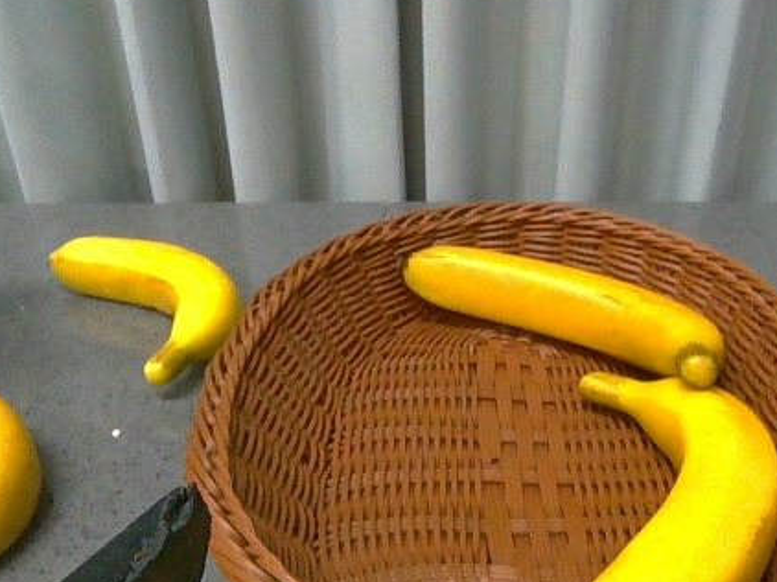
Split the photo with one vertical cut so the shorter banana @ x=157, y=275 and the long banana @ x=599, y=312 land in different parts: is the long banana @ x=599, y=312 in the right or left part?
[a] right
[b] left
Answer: [a]
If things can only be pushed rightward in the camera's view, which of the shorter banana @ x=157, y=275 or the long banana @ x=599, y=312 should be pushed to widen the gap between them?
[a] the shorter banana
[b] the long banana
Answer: [b]
